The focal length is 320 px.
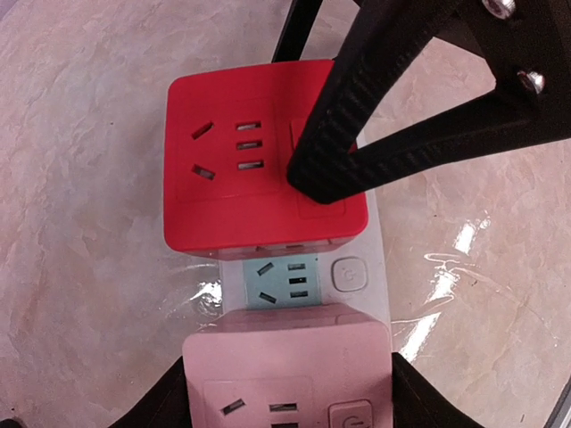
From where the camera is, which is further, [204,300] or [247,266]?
[204,300]

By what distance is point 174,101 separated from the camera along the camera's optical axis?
0.095m

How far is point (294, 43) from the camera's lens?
114mm

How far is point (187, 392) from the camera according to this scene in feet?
0.255

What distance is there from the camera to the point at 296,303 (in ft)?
0.445

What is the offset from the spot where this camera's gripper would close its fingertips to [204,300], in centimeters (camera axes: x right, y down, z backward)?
(-4.7, -0.3, -7.4)

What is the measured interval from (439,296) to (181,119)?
0.164 meters

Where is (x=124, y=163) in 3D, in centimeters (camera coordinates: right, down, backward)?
(-10.5, -3.3, -18.4)

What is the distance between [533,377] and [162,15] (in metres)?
0.396

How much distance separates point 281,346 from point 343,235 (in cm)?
3.5

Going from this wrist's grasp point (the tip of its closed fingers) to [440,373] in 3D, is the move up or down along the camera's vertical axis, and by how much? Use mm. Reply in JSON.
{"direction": "down", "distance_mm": 45}

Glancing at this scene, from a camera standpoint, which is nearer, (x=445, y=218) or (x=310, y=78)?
(x=310, y=78)

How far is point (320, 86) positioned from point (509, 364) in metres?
0.207

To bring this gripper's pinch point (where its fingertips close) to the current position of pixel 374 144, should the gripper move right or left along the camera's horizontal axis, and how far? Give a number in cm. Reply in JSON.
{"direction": "right", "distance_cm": 2.1}

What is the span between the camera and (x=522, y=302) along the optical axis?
0.165 metres

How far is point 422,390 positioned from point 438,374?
119 mm

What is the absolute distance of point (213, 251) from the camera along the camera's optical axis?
8.9cm

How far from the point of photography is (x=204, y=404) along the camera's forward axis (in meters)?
0.076

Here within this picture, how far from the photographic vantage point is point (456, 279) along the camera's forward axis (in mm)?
169

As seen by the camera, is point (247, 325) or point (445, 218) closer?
point (247, 325)

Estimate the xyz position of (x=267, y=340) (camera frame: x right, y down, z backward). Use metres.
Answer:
(-0.005, 0.034, -0.080)

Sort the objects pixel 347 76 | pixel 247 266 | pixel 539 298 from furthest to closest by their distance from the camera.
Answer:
1. pixel 539 298
2. pixel 247 266
3. pixel 347 76

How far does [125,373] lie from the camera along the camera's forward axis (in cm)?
15.8

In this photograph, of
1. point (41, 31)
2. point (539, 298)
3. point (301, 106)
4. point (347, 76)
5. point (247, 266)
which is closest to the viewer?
point (347, 76)

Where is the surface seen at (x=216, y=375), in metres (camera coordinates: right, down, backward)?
(-0.019, 0.044, -0.078)

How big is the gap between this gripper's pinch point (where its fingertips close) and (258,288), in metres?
0.048

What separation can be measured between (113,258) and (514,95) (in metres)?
0.204
